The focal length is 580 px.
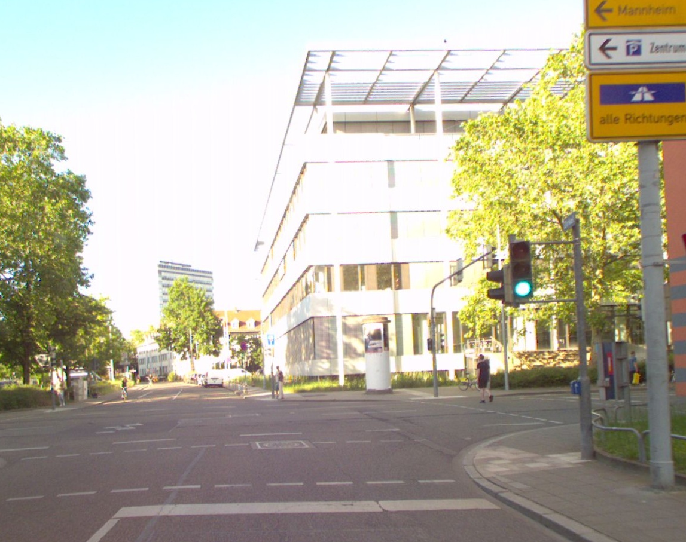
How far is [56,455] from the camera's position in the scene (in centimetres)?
1080

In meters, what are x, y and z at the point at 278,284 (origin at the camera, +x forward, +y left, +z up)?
(67.30, 7.94, -1.68)

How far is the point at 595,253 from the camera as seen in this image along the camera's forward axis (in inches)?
1254

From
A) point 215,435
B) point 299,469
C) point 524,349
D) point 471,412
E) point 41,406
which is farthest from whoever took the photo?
point 524,349

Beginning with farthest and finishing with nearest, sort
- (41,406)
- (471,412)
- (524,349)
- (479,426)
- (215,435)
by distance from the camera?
(524,349) > (41,406) > (471,412) > (479,426) > (215,435)

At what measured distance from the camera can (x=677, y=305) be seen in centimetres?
1318

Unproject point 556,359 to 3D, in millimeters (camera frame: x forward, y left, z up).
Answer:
(39817, -13494, -5881)

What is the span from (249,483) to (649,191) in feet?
19.1

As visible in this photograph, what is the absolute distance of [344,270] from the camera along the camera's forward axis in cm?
4848

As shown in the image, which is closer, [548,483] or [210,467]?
[548,483]

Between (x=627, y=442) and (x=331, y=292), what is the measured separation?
34.9 metres

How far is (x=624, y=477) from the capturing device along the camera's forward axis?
717 centimetres

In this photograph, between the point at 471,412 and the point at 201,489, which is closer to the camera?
the point at 201,489

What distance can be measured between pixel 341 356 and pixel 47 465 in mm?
29098

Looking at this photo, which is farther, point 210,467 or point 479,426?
point 479,426

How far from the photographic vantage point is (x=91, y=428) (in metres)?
16.2

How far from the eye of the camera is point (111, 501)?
6.48 m

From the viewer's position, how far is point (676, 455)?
7.34 metres

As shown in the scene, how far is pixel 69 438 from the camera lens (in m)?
13.6

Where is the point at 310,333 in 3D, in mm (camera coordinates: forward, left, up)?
(43642, 2705, -4714)

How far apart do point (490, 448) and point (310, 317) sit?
33.1 meters

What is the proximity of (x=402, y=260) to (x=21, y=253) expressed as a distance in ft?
86.7

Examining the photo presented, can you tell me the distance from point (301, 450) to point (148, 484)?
11.8 ft
